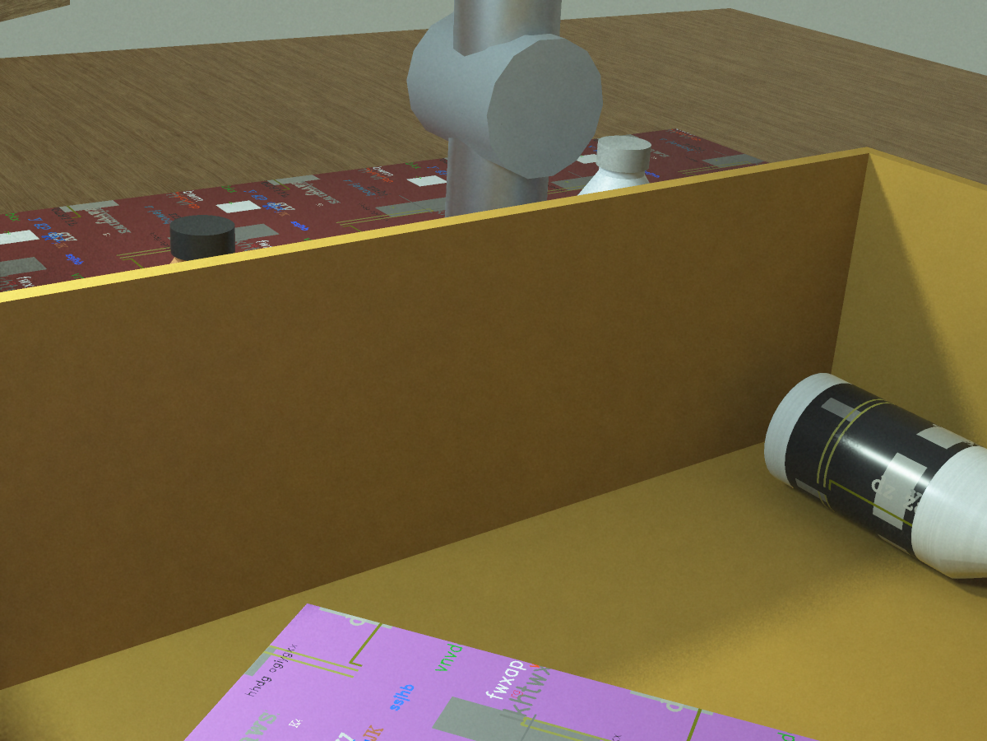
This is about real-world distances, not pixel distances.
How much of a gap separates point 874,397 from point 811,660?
0.169m

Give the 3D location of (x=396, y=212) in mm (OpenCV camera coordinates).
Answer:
(-81, -131, 1182)

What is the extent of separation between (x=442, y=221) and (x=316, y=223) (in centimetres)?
53.0

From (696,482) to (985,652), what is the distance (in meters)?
0.185

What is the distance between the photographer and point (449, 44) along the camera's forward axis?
0.867 m

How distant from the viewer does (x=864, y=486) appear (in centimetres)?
70.4

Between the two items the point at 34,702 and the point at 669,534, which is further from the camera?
the point at 669,534

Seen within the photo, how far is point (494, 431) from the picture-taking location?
0.691 metres

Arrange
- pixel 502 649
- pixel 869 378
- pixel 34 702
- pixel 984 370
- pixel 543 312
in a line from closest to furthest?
pixel 34 702, pixel 502 649, pixel 543 312, pixel 984 370, pixel 869 378

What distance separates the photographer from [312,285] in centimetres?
59.5

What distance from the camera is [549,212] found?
0.660 meters

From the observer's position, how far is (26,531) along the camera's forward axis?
0.557 m

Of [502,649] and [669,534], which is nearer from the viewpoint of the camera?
[502,649]

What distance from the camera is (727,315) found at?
0.764 meters

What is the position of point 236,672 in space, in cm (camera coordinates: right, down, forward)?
(-10.8, 12.7, 59.7)

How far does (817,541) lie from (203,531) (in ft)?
1.030

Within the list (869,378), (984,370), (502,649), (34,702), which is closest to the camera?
(34,702)

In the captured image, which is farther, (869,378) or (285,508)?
(869,378)

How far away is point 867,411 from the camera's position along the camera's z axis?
0.723 metres

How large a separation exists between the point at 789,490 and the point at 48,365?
412 millimetres

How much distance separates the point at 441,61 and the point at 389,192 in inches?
14.78

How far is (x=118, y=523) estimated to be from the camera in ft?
1.907

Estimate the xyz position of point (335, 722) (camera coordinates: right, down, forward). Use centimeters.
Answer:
(-5.4, 11.9, 48.0)
